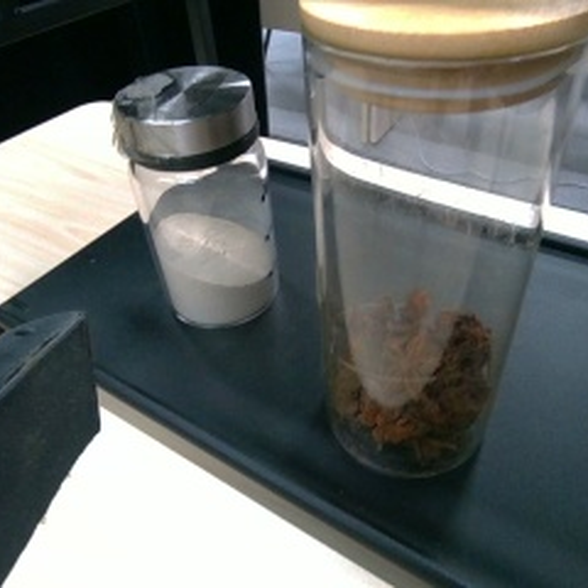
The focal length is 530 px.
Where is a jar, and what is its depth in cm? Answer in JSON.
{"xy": [187, 140], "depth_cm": 19.6}
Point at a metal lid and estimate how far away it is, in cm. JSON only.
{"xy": [184, 109], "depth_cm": 19.8}
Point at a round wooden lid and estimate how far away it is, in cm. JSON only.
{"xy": [400, 30], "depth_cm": 9.8}
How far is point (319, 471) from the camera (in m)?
0.203
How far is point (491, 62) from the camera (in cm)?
9.7
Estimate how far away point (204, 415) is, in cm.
22.6
